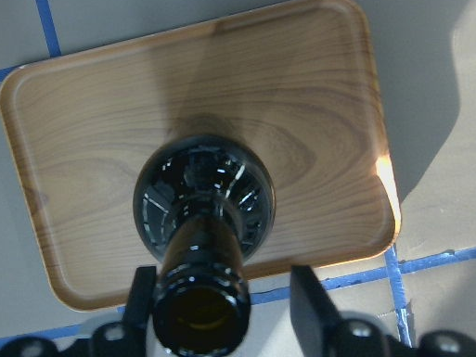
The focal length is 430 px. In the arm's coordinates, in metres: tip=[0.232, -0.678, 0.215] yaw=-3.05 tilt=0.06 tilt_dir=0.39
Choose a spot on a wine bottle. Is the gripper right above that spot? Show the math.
Wine bottle: pixel (202, 200)
Spot straight below the gripper: (219, 171)
Offset right in the picture ≈ -0.009 m
Offset up in the picture ≈ 0.027 m (measured parallel to the ground, though from here the point appears below the landing spot)
Picture right, in the arm's axes = (cos(yaw), sin(yaw)) = (cos(-3.05), sin(-3.05)) = (-0.996, -0.091)
Picture up, in the arm's axes = (-sin(yaw), cos(yaw)) = (0.091, -0.996)
Move = offset right · picture right + offset up · picture up = -0.009 · (-0.996, -0.091) + 0.027 · (0.091, -0.996) = (0.011, -0.026) m
New position = tip + move = (0.232, -0.678) + (0.011, -0.026) = (0.243, -0.704) m
Length of the move = √(0.011² + (-0.026)²) = 0.028 m
Lined up (within 0.02 m)? 0.028 ≥ 0.02, so no
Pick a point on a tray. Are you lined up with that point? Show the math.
Tray: pixel (105, 126)
Spot straight below the gripper: (219, 171)
Offset right in the picture ≈ -0.099 m
Offset up in the picture ≈ 0.040 m
Picture right, in the arm's axes = (cos(yaw), sin(yaw)) = (cos(-3.05), sin(-3.05)) = (-0.996, -0.091)
Picture up, in the arm's axes = (-sin(yaw), cos(yaw)) = (0.091, -0.996)
Move = offset right · picture right + offset up · picture up = -0.099 · (-0.996, -0.091) + 0.040 · (0.091, -0.996) = (0.102, -0.031) m
New position = tip + move = (0.232, -0.678) + (0.102, -0.031) = (0.334, -0.709) m
Length of the move = √(0.102² + (-0.031)²) = 0.107 m
Lined up (within 0.02 m)? 0.107 ≥ 0.02, so no
